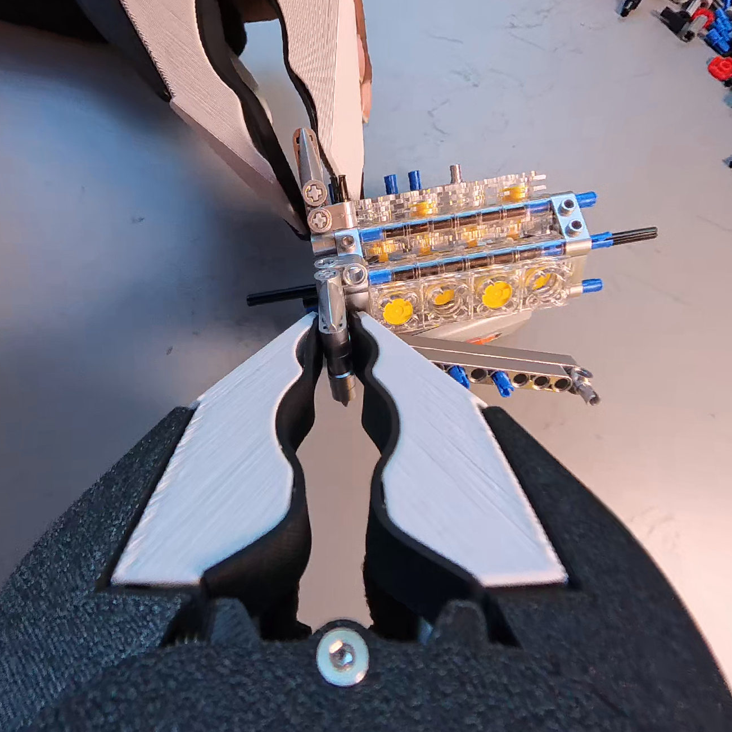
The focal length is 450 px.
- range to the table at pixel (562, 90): 27 cm
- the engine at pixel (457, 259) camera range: 14 cm
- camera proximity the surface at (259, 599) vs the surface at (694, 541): the surface at (259, 599)
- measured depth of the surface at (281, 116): 25 cm
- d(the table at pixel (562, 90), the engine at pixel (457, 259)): 20 cm
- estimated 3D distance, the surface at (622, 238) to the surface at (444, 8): 21 cm
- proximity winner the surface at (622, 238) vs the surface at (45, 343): the surface at (622, 238)
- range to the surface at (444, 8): 28 cm
